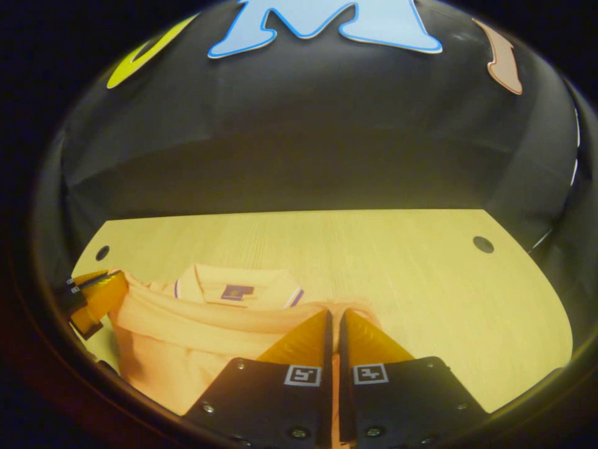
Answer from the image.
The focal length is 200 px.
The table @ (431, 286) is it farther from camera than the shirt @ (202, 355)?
Yes
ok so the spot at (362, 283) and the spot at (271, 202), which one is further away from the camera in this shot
Probably the spot at (271, 202).
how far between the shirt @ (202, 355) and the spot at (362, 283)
22.0 cm
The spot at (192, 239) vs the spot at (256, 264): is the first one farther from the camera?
Yes
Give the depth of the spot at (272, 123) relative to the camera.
Roughly 25.6 cm.
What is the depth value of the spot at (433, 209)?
Roughly 36.0 cm.
